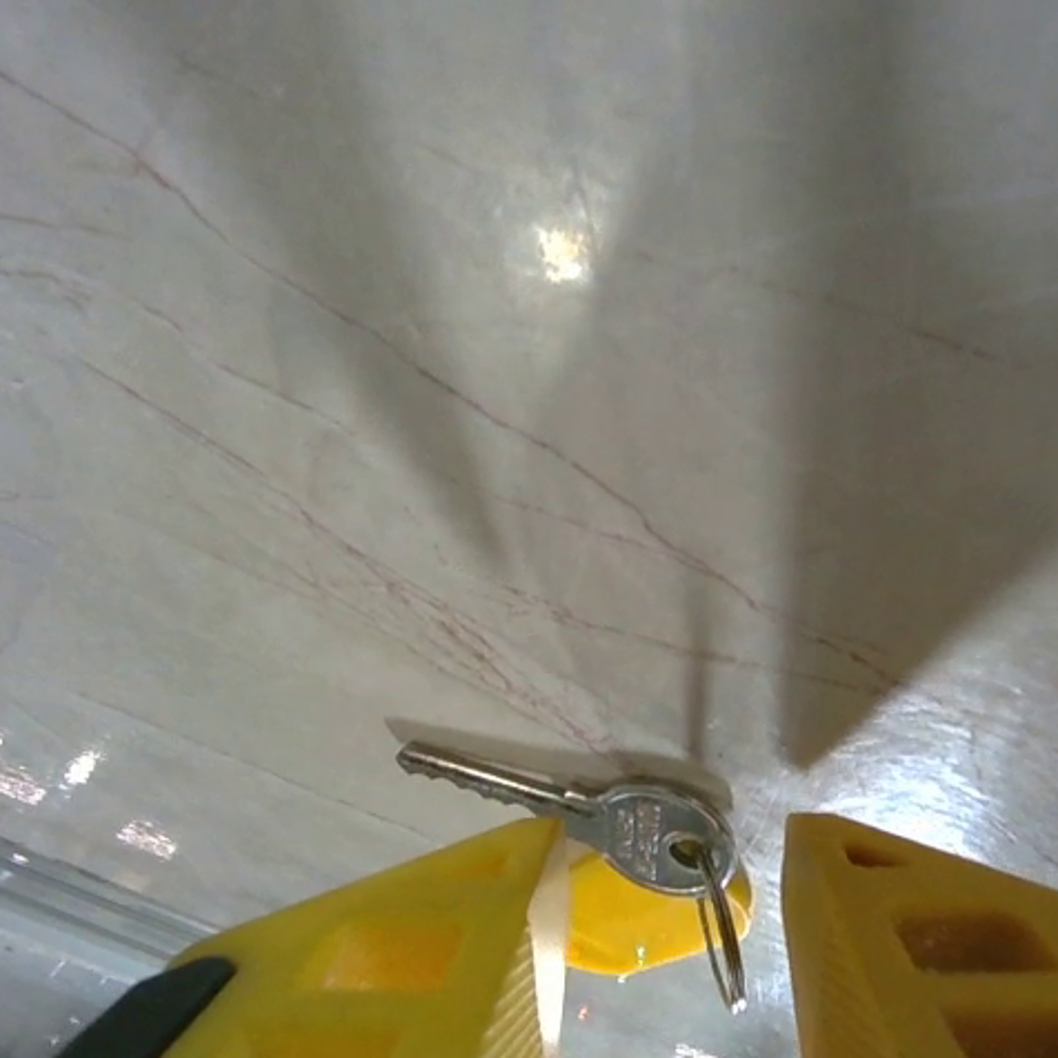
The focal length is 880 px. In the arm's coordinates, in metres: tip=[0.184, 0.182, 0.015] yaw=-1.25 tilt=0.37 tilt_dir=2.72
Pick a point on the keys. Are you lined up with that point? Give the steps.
Keys: at (627, 827)
Where the gripper would land: (686, 816)
Gap right in the image: about -0.007 m
Gap up in the image: about -0.005 m
Image right, in the arm's axes = (cos(yaw), sin(yaw)) = (cos(-1.25), sin(-1.25)) = (0.315, -0.949)
Image up, in the arm's axes = (-sin(yaw), cos(yaw)) = (0.949, 0.315)
Move = gap right * image right + gap up * image up = -0.007 * (0.315, -0.949) + (-0.005) * (0.949, 0.315) = (-0.007, 0.005) m
New position = tip + move = (0.184, 0.182) + (-0.007, 0.005) = (0.177, 0.187) m
Distance to move = sqrt((-0.007)^2 + 0.005^2) = 0.009 m
Lined up (within 0.02 m)? 0.009 < 0.02, so yes
